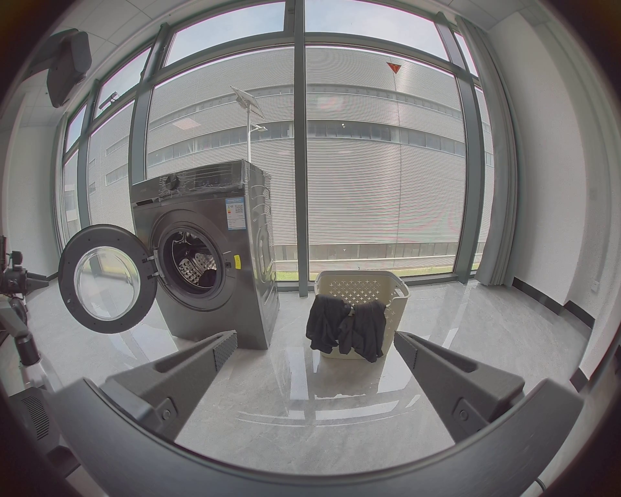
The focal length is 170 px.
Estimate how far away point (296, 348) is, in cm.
75.7
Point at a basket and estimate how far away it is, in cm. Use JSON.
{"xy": [356, 287], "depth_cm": 81.8}
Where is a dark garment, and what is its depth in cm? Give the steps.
Location: (328, 311)
Edges: (309, 317), (338, 328)
Size in the image = √((338 - 309)² + (328 - 317)²) = 31 px
Physical size ≈ 11.3 cm
Depth = focal length · physical size / size in the image = 170 · 11.3 / 31 = 62.0 cm
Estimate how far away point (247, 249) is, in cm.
57.5
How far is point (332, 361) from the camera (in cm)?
67.7
